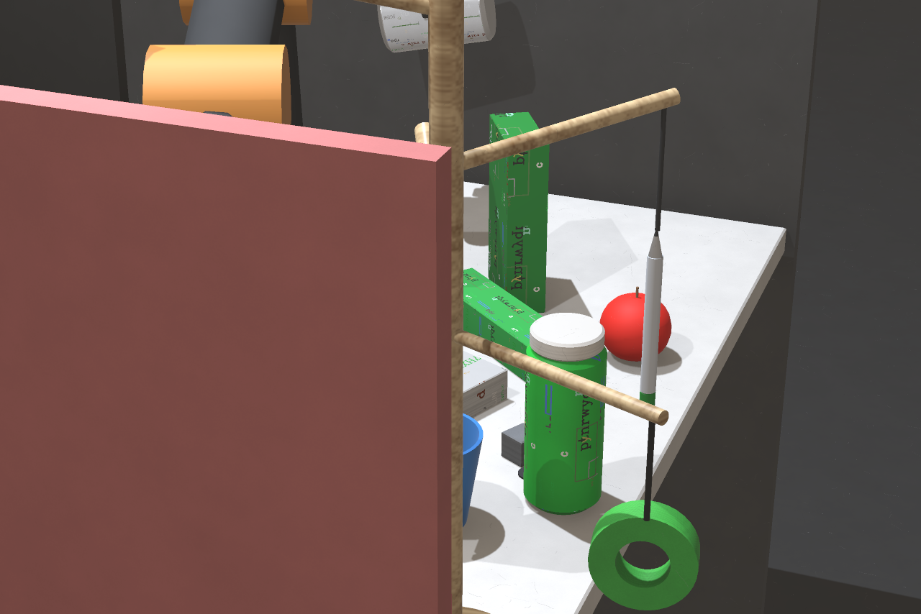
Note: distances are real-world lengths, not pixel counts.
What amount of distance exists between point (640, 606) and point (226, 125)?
1.258 ft

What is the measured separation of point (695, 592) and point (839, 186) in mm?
1673

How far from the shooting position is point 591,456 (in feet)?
4.460

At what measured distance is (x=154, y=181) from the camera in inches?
34.56

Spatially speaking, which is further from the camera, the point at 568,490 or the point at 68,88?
the point at 568,490

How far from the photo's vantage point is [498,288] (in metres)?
1.662

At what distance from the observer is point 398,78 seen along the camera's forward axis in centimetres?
198.7

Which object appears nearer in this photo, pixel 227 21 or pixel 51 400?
pixel 51 400

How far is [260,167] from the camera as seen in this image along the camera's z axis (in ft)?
2.794

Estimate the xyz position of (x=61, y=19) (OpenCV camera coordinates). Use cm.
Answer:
(-28.0, -20.2, 124.4)

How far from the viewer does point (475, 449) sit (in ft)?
4.351

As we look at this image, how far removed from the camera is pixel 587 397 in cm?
133.3

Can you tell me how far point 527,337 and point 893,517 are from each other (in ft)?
3.660

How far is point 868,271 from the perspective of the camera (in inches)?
127.81

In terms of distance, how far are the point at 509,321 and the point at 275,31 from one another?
0.397 metres

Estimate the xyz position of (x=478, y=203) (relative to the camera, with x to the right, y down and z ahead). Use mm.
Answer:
(19, -113, 1945)

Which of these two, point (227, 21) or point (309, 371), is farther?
point (227, 21)
